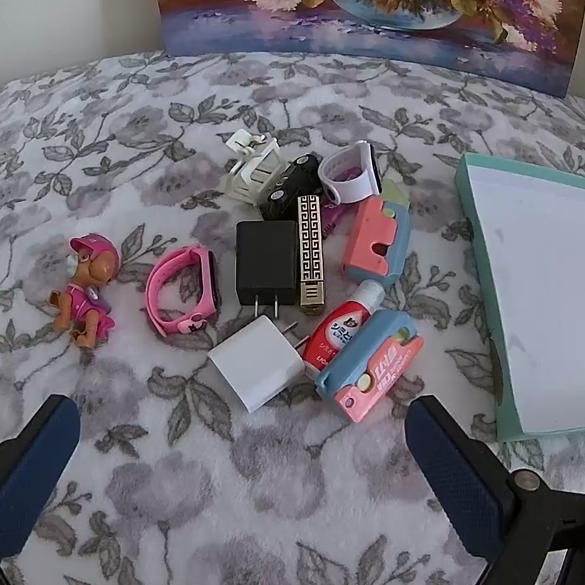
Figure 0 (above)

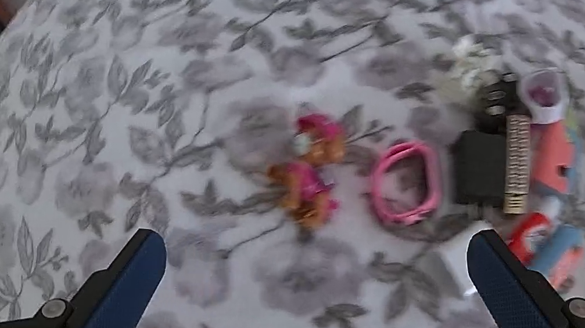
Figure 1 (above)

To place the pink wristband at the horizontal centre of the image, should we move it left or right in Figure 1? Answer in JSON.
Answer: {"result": "left"}
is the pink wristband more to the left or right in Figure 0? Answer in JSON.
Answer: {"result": "left"}
